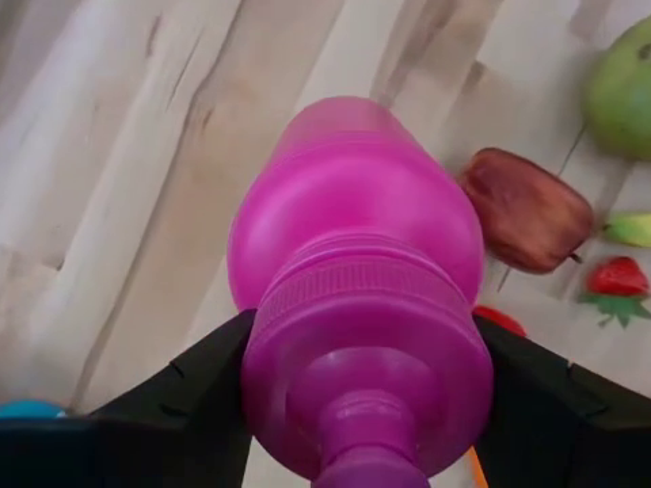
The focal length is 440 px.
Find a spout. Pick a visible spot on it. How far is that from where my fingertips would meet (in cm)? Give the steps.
Where the fingertips would meet: pixel (359, 324), depth ≈ 11.0 cm
Spout: pixel (369, 437), depth ≈ 7.0 cm
Forward = object depth − fingertip depth = 7.0 − 11.0 = -4.0 cm
Right of the fingertips ≈ -0.2 cm
Down from the fingertips ≈ 1.1 cm
Distance = √(forward² + right² + down²) = √((-4.0)² + (-0.2)² + 1.1²) = 4.2 cm
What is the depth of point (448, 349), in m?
0.077
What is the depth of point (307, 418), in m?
0.080
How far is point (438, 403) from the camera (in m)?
0.080
